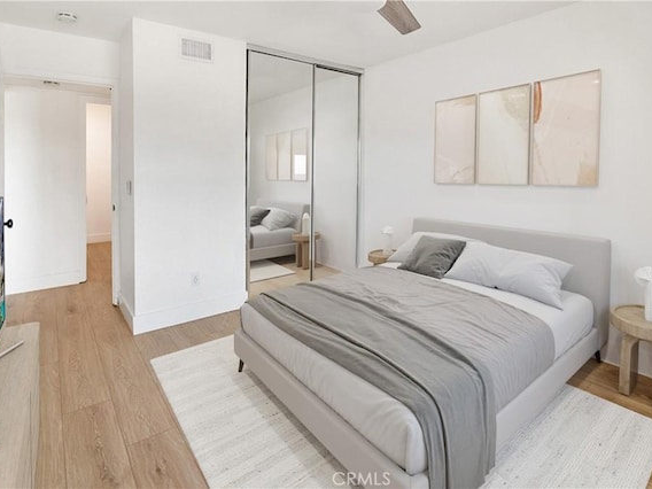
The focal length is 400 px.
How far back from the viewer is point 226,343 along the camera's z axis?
124 inches

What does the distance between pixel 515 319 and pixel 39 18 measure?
158 inches

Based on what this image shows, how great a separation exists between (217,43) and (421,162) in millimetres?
2216

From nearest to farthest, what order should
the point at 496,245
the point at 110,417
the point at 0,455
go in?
the point at 0,455, the point at 110,417, the point at 496,245

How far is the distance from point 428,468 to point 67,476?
158 cm

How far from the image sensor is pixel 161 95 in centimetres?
326

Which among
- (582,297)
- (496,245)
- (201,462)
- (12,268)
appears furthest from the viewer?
(12,268)

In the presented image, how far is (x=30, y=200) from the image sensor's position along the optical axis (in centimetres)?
445

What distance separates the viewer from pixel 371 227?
4.76 metres

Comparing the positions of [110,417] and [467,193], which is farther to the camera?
[467,193]

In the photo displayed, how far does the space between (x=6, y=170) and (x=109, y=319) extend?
2181 millimetres

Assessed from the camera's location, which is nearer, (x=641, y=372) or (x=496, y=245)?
(x=641, y=372)

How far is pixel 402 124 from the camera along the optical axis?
4.21 meters

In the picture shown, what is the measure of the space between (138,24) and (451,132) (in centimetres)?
278

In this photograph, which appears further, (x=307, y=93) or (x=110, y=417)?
(x=307, y=93)

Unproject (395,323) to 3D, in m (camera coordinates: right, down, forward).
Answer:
(0.37, 0.42, 2.11)

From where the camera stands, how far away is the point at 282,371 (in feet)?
7.00

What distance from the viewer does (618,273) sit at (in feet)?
9.09

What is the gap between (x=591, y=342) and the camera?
8.67 ft

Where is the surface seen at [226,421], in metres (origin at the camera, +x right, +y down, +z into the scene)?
(-0.54, 0.97, 2.16)

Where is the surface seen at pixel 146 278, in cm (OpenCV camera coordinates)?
(-152, 29, 336)

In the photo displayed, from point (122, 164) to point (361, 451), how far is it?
3.33m

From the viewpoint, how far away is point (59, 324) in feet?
11.5
